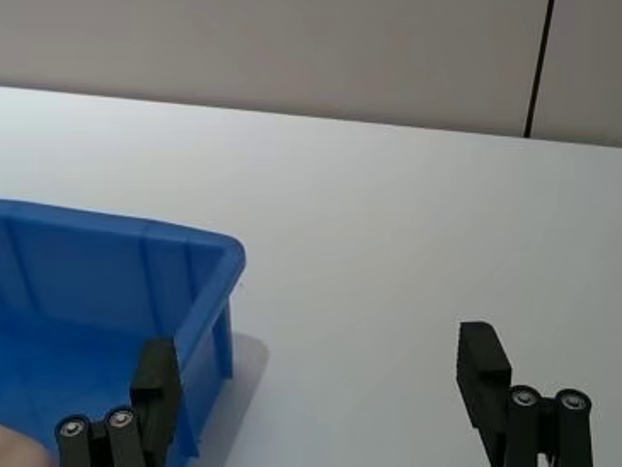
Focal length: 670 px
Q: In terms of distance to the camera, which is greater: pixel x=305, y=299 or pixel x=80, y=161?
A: pixel x=80, y=161
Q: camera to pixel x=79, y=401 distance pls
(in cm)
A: 32.6 centimeters
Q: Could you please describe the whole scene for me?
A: A blue plastic bin sits on the left of a plain white surface, with a greyish wall or panel with a dark vertical line behind it. Two black gripper jaws reach in from the bottom of the view, with nothing held between them. A small part of something rounded and skin-toned shows in the bottom left corner.
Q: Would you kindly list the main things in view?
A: Blue plastic bin, white surface, black gripper jaws, greyish wall or panel
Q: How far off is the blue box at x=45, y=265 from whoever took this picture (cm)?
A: 34.1 centimeters
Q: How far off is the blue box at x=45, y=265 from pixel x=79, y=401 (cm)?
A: 7.0 centimeters
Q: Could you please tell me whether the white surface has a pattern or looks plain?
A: The white surface looks plain and smooth, with no printed pattern.
